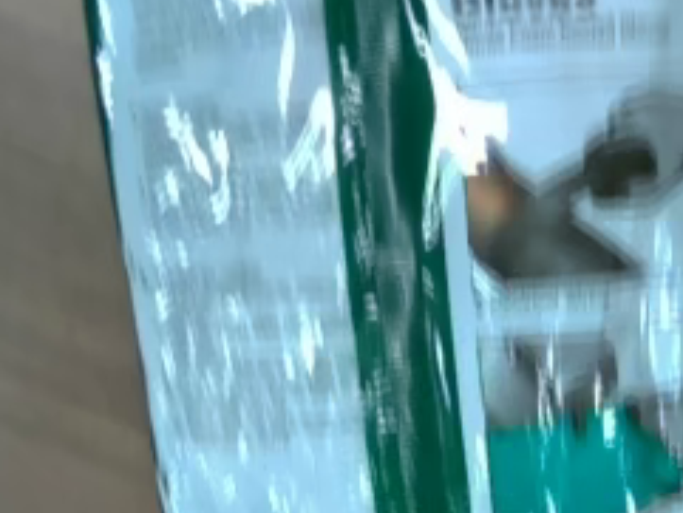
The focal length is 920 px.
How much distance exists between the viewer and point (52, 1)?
212 millimetres

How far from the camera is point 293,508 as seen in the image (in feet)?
0.67

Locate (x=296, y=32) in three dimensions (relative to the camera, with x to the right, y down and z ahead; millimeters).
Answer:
(-8, -44, 184)

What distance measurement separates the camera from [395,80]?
178mm

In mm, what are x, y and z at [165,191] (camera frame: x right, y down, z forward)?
(-35, -13, 201)

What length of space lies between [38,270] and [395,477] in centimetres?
9.4

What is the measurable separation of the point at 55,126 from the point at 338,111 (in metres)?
0.07

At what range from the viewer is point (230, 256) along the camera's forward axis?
0.20 m

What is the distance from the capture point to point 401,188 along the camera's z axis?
0.18m

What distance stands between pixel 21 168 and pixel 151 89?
0.04m

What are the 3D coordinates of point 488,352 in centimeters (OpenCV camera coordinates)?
(3.0, 1.9, 18.0)

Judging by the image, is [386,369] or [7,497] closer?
[386,369]

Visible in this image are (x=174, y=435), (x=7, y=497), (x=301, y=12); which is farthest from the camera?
(x=7, y=497)

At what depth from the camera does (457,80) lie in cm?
17.4

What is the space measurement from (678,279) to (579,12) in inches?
2.14

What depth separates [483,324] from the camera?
0.18 metres

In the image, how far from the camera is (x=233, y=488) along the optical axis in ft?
0.69

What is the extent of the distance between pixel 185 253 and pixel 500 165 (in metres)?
0.07

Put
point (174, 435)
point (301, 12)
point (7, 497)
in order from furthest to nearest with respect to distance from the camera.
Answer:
point (7, 497)
point (174, 435)
point (301, 12)

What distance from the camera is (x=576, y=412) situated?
0.18 meters

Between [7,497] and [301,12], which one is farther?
[7,497]

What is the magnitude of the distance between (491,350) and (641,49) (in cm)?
6.5
